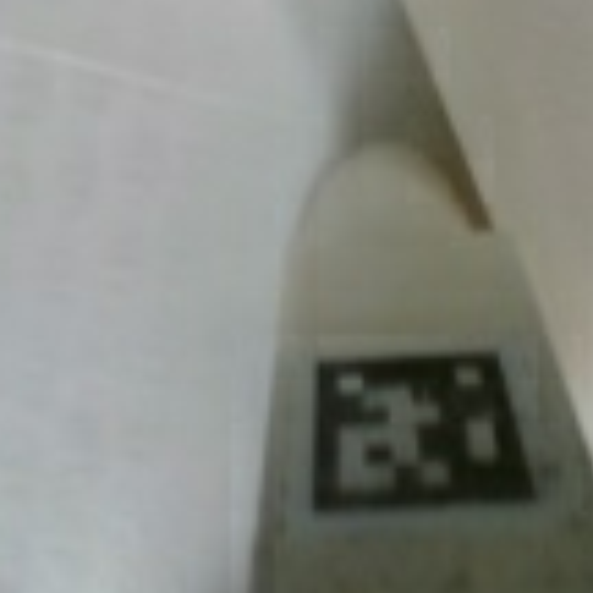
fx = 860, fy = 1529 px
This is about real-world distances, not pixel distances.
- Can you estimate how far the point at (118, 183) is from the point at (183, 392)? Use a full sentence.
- The point at (118, 183) lies at a distance from the point at (183, 392) of about 2.2 cm.
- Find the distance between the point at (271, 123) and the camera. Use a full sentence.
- The distance between the lens and the point at (271, 123) is 13.8 cm.
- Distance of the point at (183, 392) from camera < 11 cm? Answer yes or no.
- no
